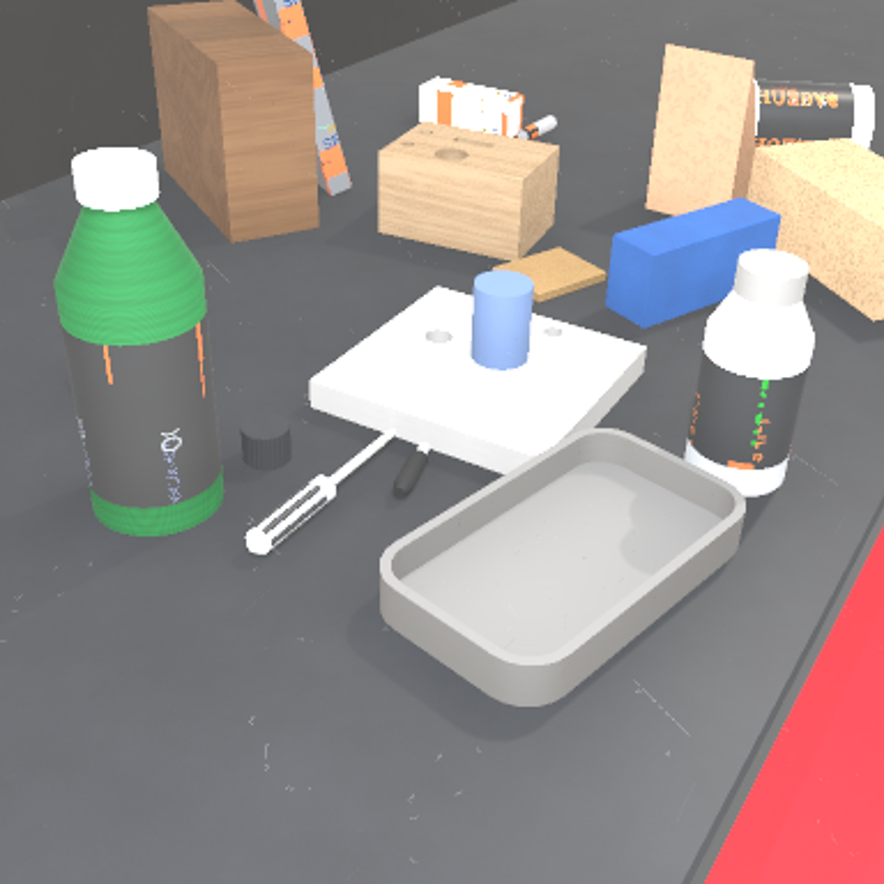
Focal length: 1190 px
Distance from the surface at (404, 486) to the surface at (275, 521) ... 0.062 m
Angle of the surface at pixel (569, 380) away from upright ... 90 deg
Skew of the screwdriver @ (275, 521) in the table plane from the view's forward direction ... 31 deg
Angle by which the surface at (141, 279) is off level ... 64 deg
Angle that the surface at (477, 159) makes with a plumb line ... 88 deg
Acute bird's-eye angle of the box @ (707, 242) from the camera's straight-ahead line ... 53 deg
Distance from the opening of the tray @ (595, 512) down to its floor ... 0.016 m
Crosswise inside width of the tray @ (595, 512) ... 0.081 m
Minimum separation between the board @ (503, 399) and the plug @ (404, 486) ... 0.004 m
